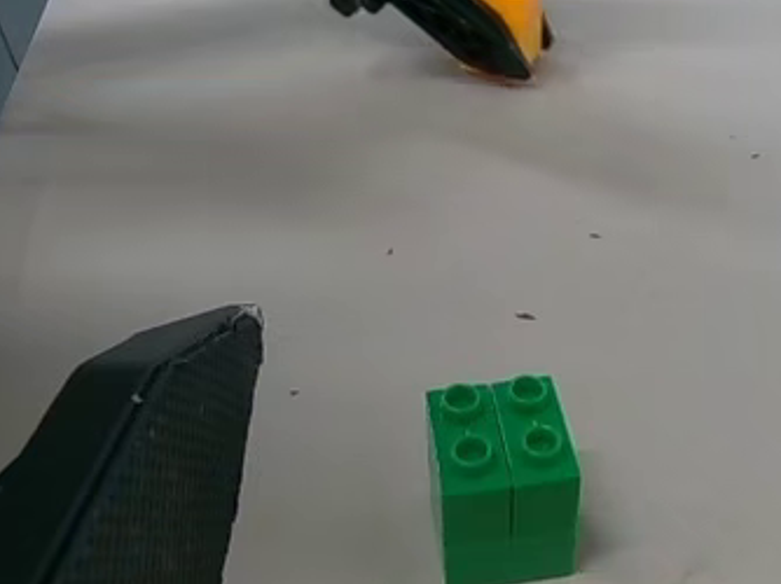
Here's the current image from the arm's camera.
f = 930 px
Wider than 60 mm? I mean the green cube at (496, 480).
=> nope
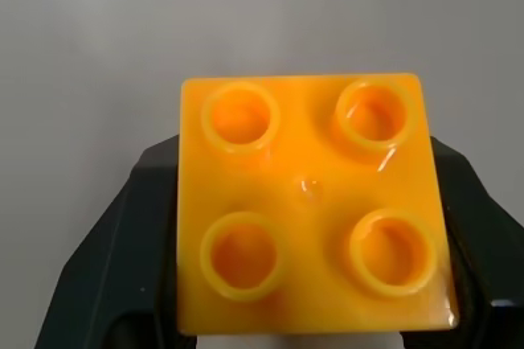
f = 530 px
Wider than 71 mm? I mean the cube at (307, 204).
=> nope
